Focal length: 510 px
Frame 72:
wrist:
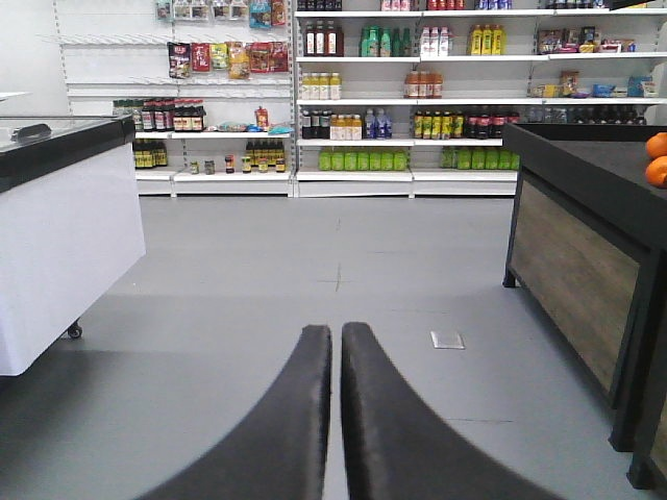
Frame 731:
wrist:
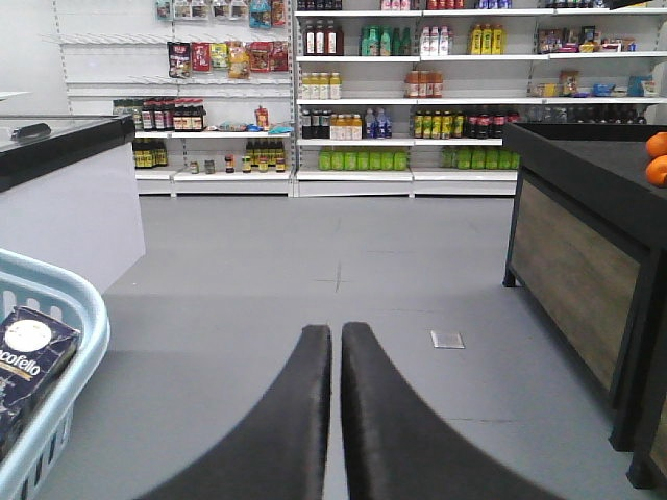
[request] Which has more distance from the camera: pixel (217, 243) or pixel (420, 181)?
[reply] pixel (420, 181)
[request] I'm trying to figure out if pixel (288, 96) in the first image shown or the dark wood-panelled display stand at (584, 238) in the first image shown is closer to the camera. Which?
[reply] the dark wood-panelled display stand at (584, 238) in the first image shown
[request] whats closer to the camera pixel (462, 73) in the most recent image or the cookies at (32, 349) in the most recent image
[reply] the cookies at (32, 349) in the most recent image
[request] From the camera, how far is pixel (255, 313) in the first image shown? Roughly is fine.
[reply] 2.2 m
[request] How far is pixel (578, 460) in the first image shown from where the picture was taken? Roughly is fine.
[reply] 1.4 m
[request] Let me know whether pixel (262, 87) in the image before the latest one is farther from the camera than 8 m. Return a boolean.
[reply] false
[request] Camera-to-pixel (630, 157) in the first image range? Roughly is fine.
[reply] 1.6 m
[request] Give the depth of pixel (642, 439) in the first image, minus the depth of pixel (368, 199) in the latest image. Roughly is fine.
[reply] -2.6 m
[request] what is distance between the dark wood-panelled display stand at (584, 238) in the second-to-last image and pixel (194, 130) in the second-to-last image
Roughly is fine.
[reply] 3.1 m
